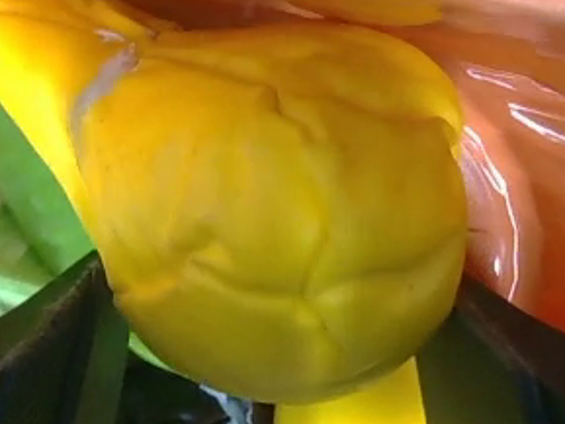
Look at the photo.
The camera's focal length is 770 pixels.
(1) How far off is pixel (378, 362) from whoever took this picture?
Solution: 109 mm, roughly.
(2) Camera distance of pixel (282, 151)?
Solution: I'd say 100 mm.
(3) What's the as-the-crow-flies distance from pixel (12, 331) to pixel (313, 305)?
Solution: roughly 40 mm
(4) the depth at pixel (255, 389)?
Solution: Close to 111 mm.
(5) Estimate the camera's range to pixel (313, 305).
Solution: Approximately 103 mm.
